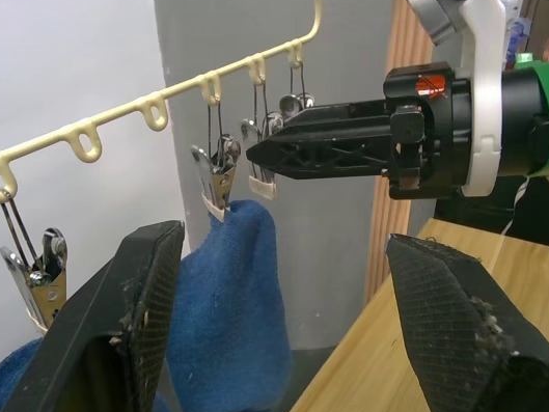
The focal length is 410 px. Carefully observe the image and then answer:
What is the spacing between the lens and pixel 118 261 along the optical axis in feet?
0.25

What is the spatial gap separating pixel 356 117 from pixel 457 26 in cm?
5.4

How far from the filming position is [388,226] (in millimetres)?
614

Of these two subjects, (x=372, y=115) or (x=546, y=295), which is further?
(x=546, y=295)

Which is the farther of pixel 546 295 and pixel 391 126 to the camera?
pixel 546 295

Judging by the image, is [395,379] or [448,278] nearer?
[448,278]

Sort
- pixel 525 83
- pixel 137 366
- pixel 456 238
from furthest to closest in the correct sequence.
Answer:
pixel 456 238 → pixel 525 83 → pixel 137 366

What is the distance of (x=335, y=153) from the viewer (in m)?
0.19

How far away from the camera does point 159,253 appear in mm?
79

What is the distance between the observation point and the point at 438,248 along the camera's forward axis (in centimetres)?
9.1

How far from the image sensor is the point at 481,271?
0.08 meters

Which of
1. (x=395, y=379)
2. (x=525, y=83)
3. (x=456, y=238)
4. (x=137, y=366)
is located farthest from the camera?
(x=456, y=238)

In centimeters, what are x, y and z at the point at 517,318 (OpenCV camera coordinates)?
(4.1, 1.9, 7.0)

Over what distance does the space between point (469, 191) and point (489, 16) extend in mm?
74

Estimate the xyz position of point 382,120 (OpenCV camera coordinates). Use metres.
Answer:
(0.048, -0.038, 0.184)

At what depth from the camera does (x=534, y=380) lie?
6.3 cm

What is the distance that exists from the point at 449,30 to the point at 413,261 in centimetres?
12.6

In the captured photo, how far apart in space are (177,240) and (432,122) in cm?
13.0

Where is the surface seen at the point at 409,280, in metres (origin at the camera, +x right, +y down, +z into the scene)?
(0.031, 0.017, 0.095)

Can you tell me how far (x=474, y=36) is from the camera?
0.17 metres

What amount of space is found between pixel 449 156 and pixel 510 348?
0.13 metres

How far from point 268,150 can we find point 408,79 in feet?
0.23

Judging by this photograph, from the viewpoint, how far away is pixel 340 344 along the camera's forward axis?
0.39 metres
